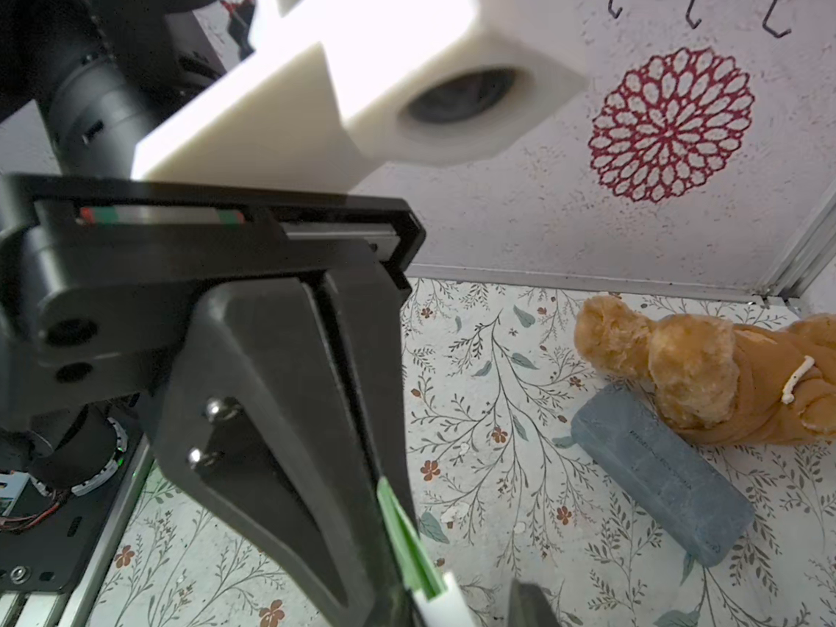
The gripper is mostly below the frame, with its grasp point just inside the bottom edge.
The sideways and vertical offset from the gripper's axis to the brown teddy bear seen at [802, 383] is 29 cm to the right and 14 cm down.
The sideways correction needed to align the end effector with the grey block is 18 cm to the right.
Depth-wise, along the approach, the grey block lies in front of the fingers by 28 cm.
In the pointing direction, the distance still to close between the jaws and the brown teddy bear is 30 cm.
